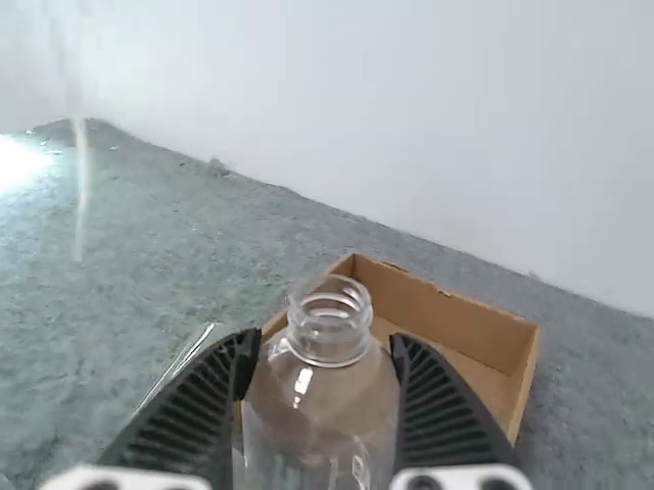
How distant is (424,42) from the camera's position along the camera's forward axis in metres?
0.457

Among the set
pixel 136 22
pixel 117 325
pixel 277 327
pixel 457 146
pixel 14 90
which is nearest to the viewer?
pixel 277 327

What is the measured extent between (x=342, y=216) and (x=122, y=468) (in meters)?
0.499

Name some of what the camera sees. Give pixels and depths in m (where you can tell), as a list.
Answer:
- white wall [409, 92]: 0.484 m
- clear bottle [322, 383]

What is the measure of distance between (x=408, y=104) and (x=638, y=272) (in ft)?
0.933

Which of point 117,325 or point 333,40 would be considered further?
point 333,40

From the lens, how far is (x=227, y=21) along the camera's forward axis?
54.9 cm

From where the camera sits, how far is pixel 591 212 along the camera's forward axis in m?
0.452

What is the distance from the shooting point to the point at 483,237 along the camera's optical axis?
512mm

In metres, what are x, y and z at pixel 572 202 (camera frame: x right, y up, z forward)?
(0.232, 0.043, 0.455)

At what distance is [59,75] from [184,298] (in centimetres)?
55.4

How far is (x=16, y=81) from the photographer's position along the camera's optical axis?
0.789 m

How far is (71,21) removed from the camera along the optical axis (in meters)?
0.669

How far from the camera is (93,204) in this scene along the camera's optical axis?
519mm

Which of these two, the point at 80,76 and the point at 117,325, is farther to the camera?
the point at 80,76

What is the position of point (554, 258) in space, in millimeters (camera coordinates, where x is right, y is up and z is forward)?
(228, -13, 487)

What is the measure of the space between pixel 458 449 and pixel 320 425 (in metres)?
0.037

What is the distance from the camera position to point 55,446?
0.268m
